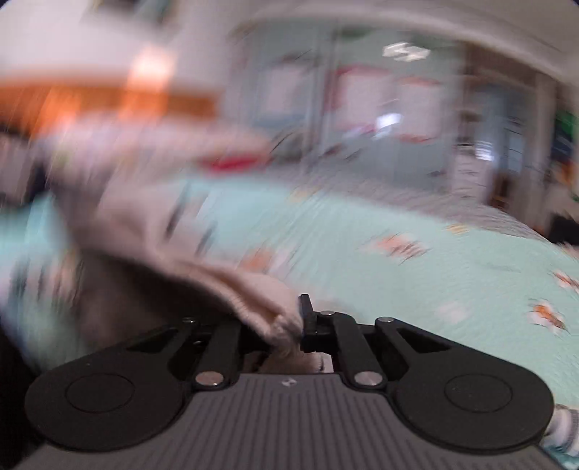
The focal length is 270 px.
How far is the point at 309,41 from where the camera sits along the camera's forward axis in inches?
85.13

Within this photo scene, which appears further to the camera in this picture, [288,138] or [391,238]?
[288,138]

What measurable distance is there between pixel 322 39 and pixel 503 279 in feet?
8.633

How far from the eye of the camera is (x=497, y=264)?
1.768 ft

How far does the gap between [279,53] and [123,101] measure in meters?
1.870

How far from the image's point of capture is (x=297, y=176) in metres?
1.424

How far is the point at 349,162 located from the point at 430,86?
1.121 m

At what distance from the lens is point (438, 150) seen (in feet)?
7.101

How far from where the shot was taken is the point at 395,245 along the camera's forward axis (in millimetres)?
608

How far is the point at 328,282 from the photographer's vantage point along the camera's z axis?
0.422 m

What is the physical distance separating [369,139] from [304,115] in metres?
0.667

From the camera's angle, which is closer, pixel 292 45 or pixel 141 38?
pixel 141 38

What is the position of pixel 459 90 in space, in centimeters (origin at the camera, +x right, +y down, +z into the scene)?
(158.6, -137.6, 190.3)

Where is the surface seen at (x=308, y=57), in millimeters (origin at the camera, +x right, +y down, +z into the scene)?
(174, -1763, 2225)

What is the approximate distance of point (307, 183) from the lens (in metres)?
1.234

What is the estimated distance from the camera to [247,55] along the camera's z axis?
224.5cm

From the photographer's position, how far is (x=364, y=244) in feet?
1.933

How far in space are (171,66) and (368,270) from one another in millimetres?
1841

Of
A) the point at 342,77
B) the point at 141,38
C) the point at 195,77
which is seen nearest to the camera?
the point at 141,38

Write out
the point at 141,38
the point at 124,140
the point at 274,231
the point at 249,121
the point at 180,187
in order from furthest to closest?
the point at 249,121, the point at 141,38, the point at 180,187, the point at 124,140, the point at 274,231

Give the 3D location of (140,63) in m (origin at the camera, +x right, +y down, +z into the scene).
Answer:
(-0.917, -1.052, 1.198)

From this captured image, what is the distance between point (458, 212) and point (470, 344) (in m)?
1.014

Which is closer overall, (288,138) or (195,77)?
(195,77)
